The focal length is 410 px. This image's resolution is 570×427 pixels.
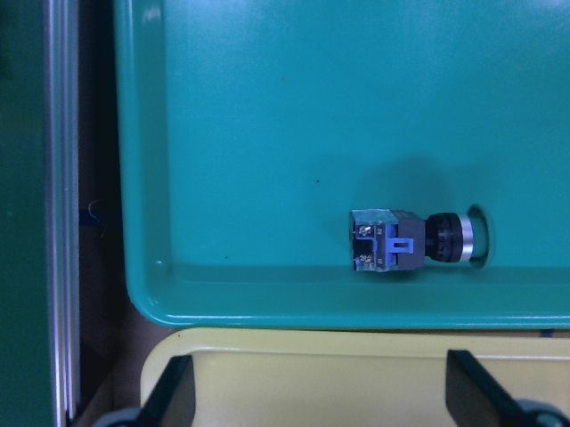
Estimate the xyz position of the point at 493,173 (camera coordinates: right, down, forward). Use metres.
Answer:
(0.129, -0.025, 0.259)

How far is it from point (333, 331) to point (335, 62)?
0.159 meters

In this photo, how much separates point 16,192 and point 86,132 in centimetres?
7.6

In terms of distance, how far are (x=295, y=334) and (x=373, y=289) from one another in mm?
59

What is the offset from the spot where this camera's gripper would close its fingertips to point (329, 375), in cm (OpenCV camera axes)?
(1.7, 5.1, 11.7)

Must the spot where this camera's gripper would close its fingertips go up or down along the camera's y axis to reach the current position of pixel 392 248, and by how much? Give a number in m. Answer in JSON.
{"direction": "up", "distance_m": 0.038}

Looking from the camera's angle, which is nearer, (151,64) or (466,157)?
(151,64)

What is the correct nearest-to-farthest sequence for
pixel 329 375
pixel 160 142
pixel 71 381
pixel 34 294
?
pixel 34 294
pixel 71 381
pixel 160 142
pixel 329 375

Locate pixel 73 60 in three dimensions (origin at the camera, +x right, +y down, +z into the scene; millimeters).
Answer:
(-98, -70, 189)

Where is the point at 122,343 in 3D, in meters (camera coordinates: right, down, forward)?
(-0.108, 0.086, 0.272)

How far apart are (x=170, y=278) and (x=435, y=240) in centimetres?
15.9

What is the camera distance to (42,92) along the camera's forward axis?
0.575ft

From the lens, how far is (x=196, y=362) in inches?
10.73

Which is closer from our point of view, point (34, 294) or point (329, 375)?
point (34, 294)

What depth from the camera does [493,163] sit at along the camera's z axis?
25.8 cm

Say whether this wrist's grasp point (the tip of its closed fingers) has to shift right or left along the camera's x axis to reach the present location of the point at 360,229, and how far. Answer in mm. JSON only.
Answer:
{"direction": "right", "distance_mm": 29}

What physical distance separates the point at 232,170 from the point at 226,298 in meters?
0.078

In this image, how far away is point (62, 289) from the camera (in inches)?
7.78

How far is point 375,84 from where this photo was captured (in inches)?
9.73

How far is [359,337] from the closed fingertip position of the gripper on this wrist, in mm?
91

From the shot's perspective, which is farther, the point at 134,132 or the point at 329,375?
the point at 329,375

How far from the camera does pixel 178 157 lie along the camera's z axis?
0.250m

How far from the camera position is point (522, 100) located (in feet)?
0.826

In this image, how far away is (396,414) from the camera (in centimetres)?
28.4

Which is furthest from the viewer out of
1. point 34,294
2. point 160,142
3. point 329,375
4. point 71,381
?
point 329,375

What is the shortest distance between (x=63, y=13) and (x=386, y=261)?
19.7 cm

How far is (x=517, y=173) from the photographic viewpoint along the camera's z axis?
25.9cm
